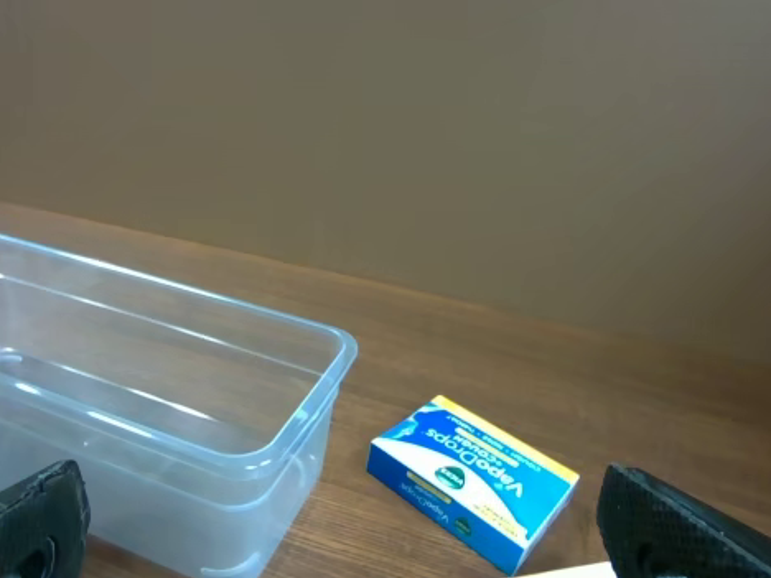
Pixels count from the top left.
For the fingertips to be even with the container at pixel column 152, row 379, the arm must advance twenty-six centimetres.
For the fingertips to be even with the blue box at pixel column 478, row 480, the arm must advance eighteen centimetres.
